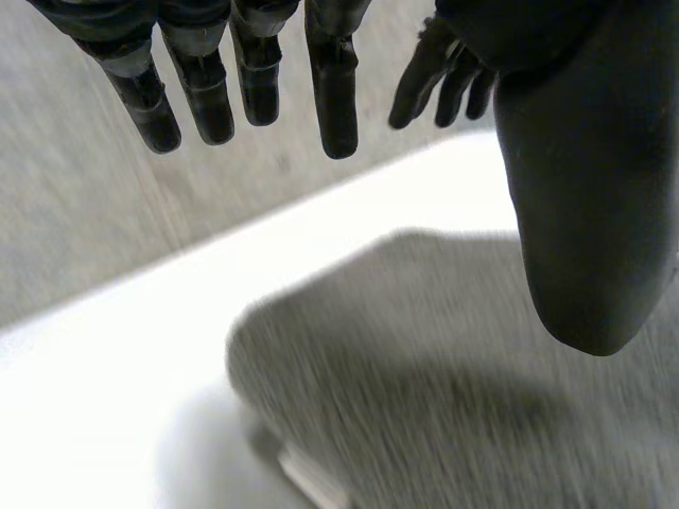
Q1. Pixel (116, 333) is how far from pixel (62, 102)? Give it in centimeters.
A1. 30.6 centimeters

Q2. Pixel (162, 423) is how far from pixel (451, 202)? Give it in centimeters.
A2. 38.6 centimeters

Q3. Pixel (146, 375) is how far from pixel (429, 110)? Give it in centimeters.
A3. 75.4 centimeters

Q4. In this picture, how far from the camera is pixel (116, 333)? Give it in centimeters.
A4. 43.1 centimeters

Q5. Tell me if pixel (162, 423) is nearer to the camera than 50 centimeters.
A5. yep

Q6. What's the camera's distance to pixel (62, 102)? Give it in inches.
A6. 20.2 inches

